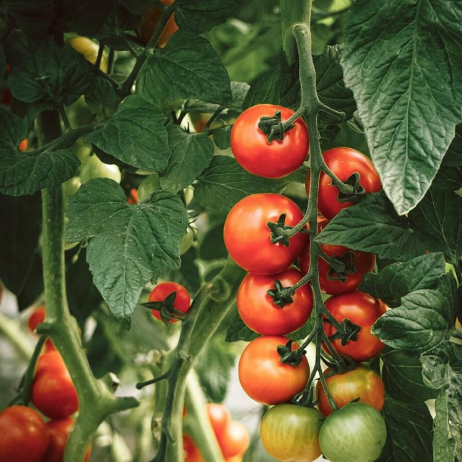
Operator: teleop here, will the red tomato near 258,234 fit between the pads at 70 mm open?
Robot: yes
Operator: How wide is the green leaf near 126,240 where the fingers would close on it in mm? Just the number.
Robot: 77
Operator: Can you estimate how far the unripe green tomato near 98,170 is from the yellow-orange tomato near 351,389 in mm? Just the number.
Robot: 226
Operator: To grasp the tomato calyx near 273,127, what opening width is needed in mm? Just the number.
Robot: 17
